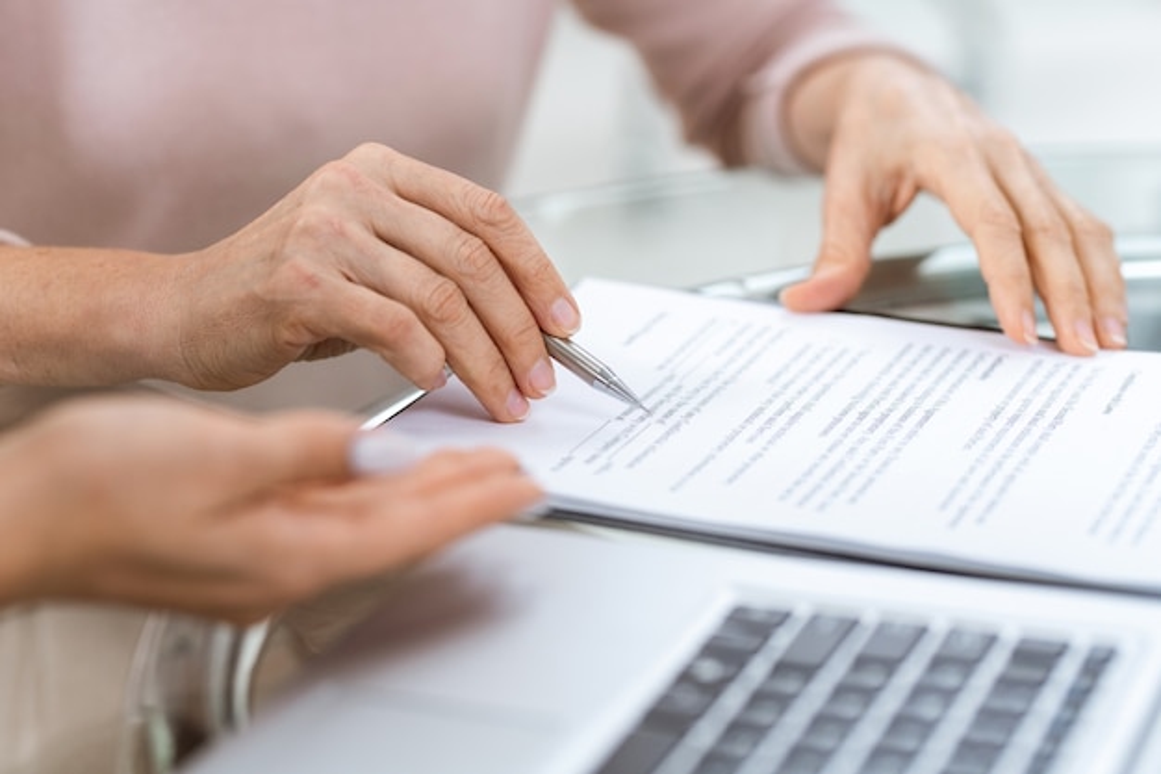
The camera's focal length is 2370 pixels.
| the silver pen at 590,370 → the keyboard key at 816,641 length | 205 mm |
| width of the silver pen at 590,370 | 9 mm |
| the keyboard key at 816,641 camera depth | 662 mm |
